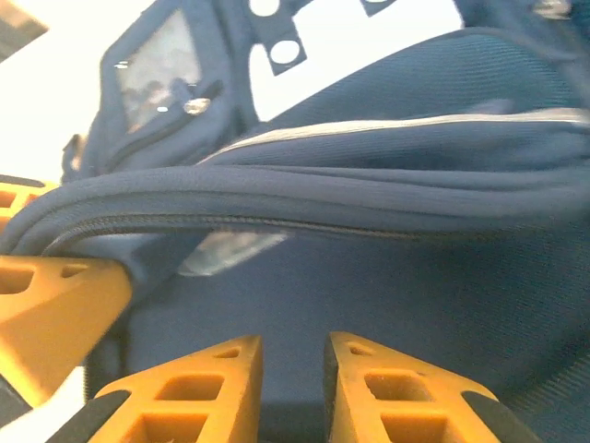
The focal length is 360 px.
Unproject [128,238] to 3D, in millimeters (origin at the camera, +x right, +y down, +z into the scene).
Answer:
(-51, 6, 111)

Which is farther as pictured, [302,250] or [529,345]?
[302,250]

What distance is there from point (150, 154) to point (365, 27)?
0.530ft

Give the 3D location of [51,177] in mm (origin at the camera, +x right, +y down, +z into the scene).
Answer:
(-299, -51, 445)

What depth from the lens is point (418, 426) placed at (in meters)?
0.059

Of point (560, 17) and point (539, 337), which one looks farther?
point (560, 17)

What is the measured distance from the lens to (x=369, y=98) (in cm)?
17.1

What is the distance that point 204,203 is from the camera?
0.078 metres

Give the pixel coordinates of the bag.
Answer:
(415, 120)

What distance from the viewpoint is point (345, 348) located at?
81 mm

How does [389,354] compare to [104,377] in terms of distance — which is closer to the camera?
[389,354]

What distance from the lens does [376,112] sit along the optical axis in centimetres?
17.0

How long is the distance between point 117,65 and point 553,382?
345 millimetres

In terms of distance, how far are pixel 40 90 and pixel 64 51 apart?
2.65 inches

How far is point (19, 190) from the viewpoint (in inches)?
4.98

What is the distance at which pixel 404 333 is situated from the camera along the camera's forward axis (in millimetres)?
149

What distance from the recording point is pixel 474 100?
0.148 meters

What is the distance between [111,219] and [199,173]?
2.8cm
